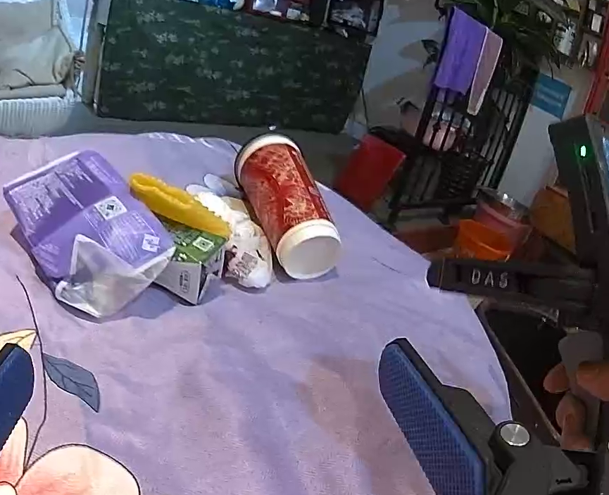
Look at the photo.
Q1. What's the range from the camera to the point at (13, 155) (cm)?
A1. 41.8 centimetres.

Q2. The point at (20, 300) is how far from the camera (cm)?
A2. 27.2 centimetres.

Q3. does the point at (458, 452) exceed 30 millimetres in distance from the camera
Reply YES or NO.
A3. YES.

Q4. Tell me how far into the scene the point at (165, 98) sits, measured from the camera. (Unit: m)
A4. 2.293 metres.

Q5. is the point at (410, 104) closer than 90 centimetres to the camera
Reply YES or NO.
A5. NO.

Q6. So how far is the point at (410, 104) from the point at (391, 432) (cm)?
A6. 183.9 centimetres.

